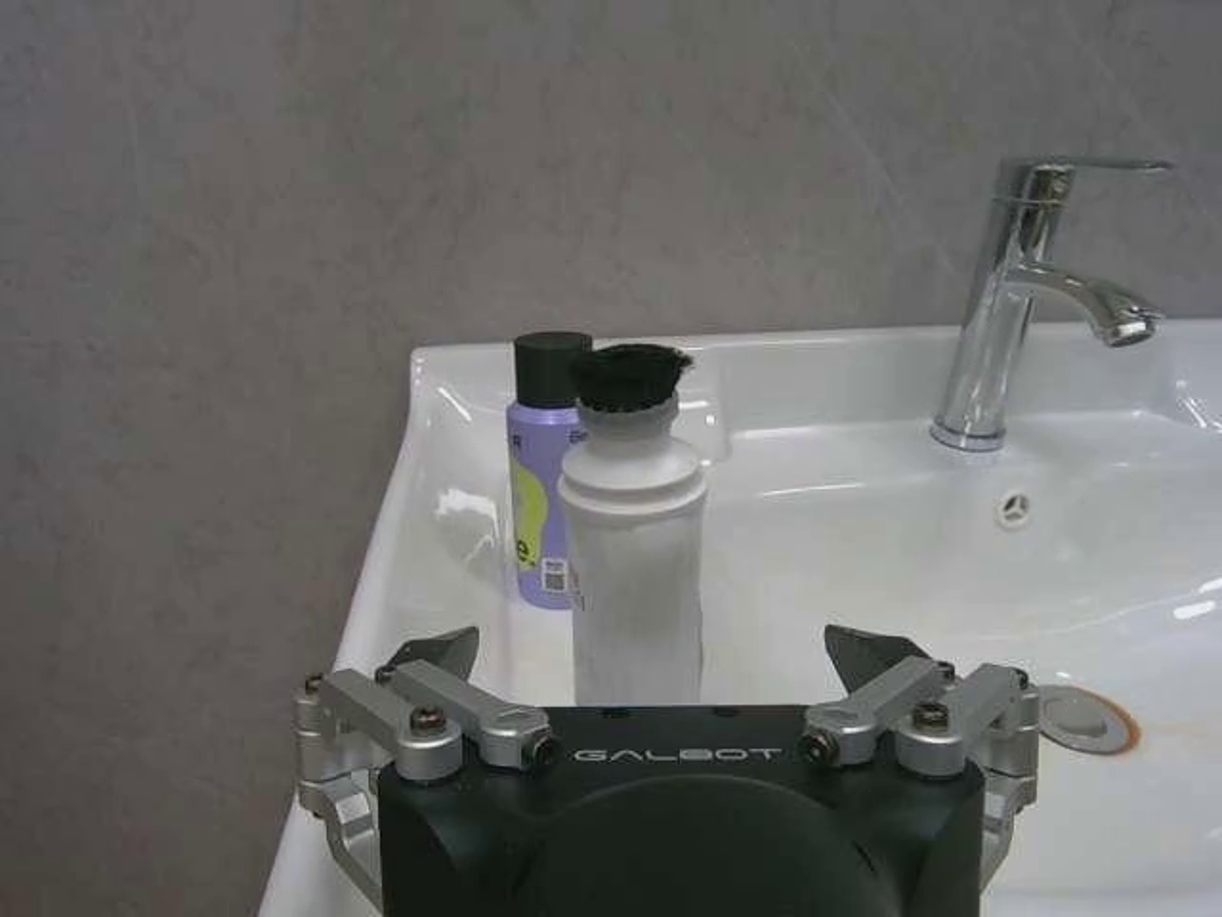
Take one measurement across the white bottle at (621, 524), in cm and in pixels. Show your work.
Real size ≈ 3.5 cm
Opposite edges: (569, 524), (701, 524)
Size in the image = 701 - 569 = 132 px
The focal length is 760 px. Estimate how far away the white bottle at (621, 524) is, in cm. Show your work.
Distance from the camera = focal length * real size / size in the image = 760 * 3.5 / 132 = 20.2 cm
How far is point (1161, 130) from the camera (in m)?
0.550
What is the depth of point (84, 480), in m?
0.526
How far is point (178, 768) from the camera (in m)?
0.632
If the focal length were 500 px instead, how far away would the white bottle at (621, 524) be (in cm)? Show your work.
Distance from the camera = focal length * real size / size in the image = 500 * 3.5 / 132 = 13.3 cm
